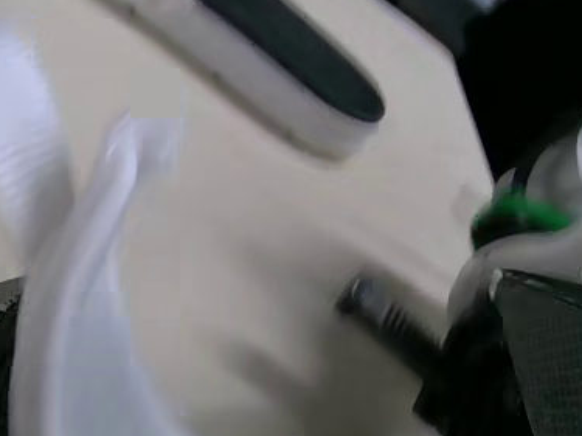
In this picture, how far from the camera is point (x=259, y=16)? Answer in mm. Roughly 312 mm
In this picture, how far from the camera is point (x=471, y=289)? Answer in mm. Roughly 202 mm
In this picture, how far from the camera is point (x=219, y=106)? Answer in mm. Roughly 285 mm
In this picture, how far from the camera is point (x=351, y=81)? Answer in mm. Roughly 338 mm
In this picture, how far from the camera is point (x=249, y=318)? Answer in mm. Roughly 202 mm
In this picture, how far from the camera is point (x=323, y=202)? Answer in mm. Roughly 290 mm
